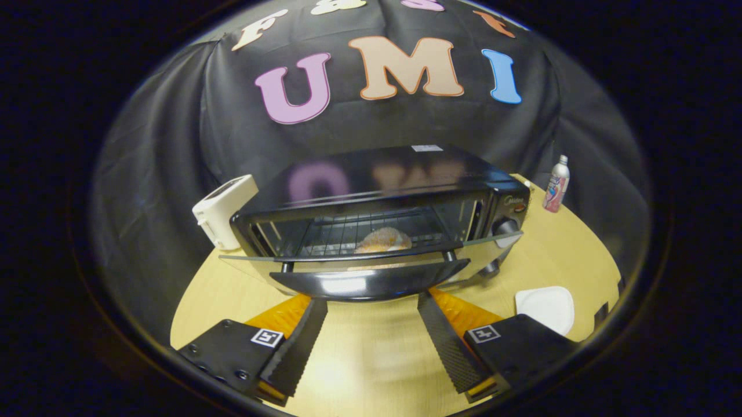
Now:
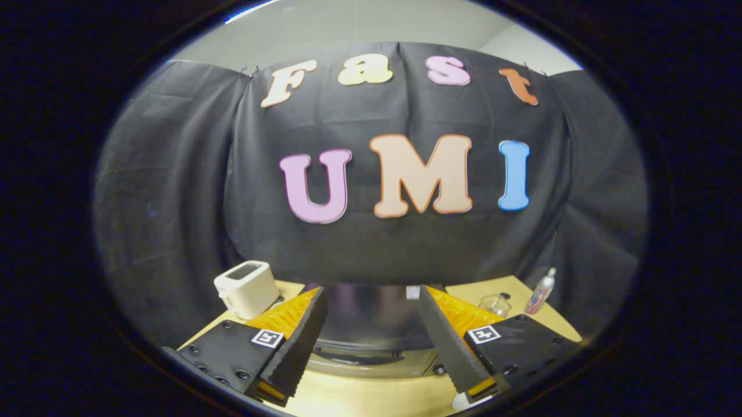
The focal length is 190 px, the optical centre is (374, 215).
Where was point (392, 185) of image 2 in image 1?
[376, 71]
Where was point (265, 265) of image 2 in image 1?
[247, 176]
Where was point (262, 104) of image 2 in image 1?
[232, 49]
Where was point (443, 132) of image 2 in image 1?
[423, 35]
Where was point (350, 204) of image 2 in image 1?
[334, 96]
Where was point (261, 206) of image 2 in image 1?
[239, 126]
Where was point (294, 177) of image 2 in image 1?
[271, 88]
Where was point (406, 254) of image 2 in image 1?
[401, 143]
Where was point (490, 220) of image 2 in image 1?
[485, 109]
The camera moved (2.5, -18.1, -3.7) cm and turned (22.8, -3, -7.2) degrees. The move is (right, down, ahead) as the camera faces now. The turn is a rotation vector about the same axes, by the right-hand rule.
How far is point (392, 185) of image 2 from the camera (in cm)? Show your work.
Same point in image 1: (376, 71)
Lens distortion: too large to triangulate
Depth by eye ≈ 63.4 cm
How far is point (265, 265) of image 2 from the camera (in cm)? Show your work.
Same point in image 1: (247, 176)
Lens distortion: too large to triangulate
Depth by eye ≈ 57.1 cm
